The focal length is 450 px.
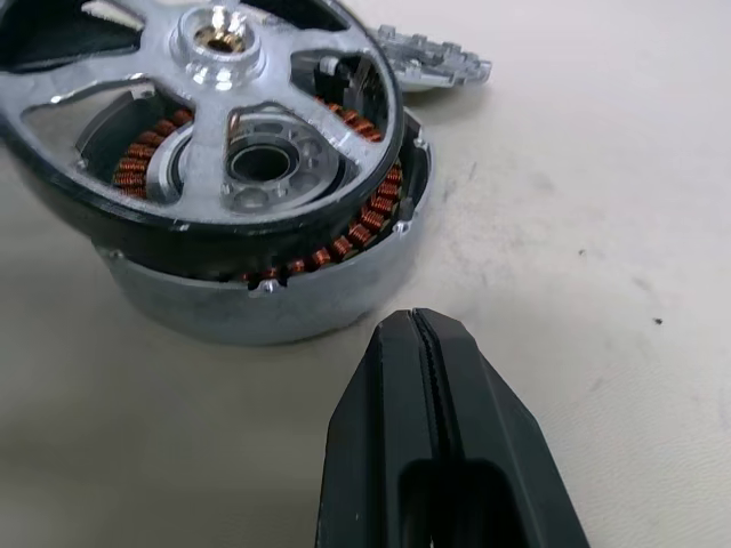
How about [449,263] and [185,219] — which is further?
[449,263]

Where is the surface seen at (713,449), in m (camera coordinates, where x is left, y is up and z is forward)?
(-0.081, -0.040, 0.102)

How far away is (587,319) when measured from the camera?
0.396 feet

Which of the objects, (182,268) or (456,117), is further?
(456,117)

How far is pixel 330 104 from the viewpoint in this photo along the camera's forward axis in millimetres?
111

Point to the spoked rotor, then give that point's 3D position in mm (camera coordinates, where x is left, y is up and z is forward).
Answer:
[207,103], at (32, 35, 94)

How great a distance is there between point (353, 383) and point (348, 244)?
1.45 inches

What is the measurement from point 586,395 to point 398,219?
0.062 metres

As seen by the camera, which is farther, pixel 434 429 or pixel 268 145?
pixel 268 145

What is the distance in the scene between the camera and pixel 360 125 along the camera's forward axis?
0.108m

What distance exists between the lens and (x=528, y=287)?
0.125 meters

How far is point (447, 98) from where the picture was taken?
0.169 meters

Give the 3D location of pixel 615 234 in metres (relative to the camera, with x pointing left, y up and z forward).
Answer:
(-0.079, 0.012, 0.138)

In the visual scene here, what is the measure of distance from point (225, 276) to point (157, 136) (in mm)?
41

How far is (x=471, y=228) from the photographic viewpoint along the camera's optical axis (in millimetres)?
136

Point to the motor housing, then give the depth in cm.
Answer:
(287, 287), 9.2 cm

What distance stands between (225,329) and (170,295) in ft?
0.045

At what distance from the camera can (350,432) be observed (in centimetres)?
6.2

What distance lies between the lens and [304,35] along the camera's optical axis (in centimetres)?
10.5
